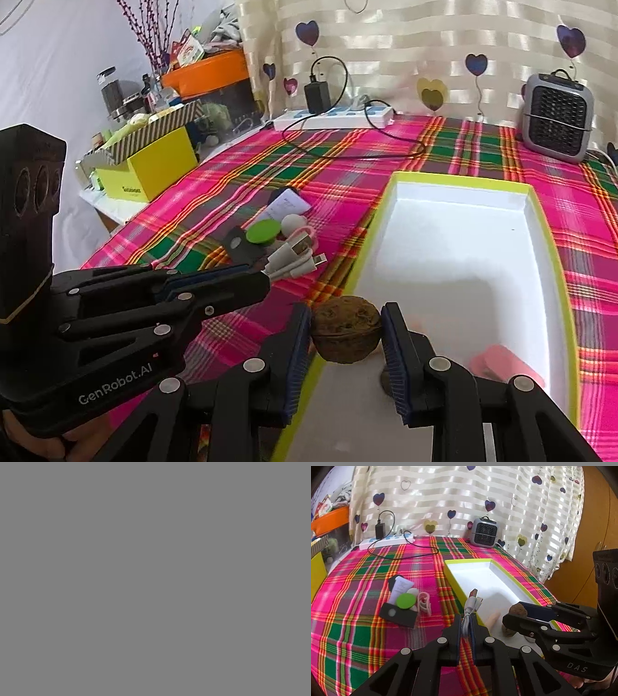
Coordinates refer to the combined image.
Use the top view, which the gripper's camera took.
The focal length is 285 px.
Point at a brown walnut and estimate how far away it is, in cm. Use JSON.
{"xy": [346, 333], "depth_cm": 10.5}
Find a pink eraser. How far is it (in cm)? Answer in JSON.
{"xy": [506, 360], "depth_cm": 12.9}
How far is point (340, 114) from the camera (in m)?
0.526
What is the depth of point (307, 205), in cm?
29.6
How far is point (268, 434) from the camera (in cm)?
14.1
